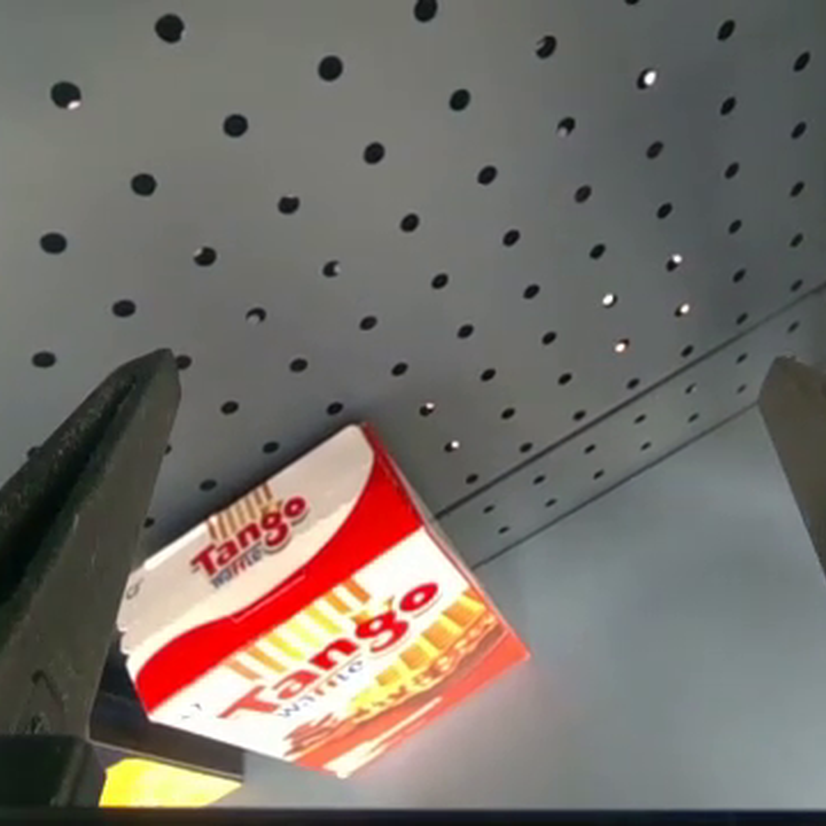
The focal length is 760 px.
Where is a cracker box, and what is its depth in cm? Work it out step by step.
Location: (315, 629)
Edges: (163, 723), (442, 538)
Size in the image = √((442 − 163)² + (723 − 538)²) = 335 px
Actual size ≈ 10.1 cm
Distance from the camera = focal length × actual size ÷ size in the image = 760 × 10.1 ÷ 335 = 22.9 cm
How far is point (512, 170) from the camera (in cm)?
20.9
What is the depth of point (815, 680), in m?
0.281
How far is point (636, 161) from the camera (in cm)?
22.2
